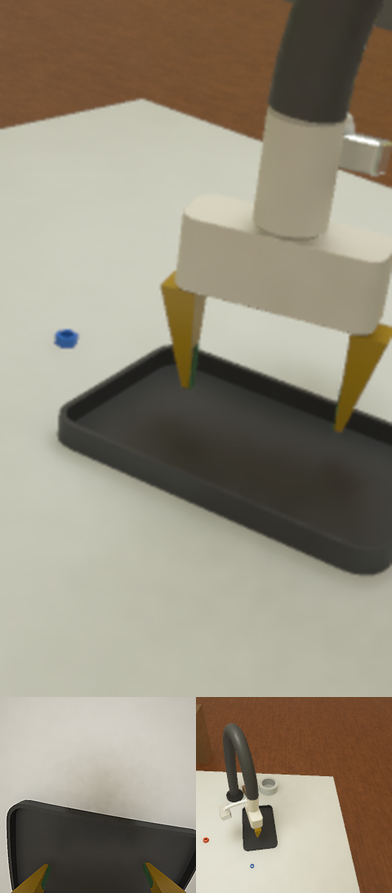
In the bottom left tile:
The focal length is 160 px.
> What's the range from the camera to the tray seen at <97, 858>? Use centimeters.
18.5 centimeters
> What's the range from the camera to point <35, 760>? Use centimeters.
16.4 centimeters
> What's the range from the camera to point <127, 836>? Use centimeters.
17.9 centimeters
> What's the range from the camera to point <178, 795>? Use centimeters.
17.3 centimeters
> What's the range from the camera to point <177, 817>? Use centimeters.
17.9 centimeters
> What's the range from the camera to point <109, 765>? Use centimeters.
16.6 centimeters
